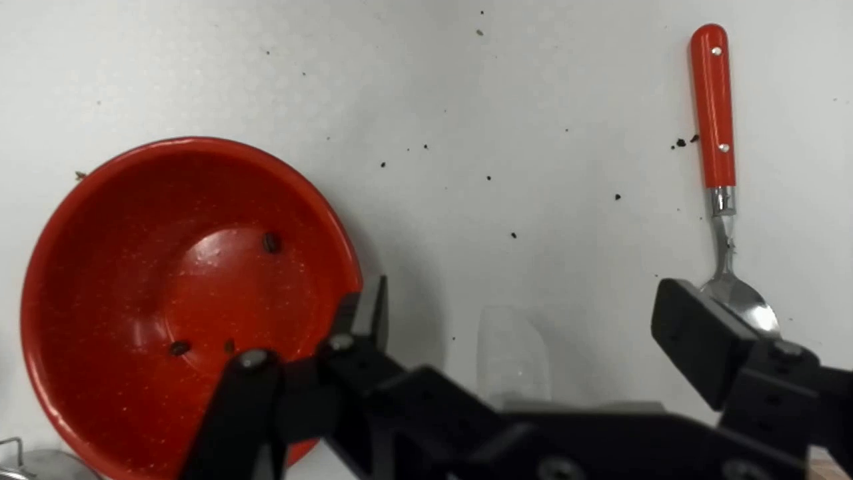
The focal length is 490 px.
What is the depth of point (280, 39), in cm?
28.3
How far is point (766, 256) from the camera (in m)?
0.26
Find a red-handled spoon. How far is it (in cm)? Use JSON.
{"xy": [716, 113], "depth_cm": 25.2}
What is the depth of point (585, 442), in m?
0.09
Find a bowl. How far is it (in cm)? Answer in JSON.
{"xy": [200, 293], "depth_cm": 28.5}
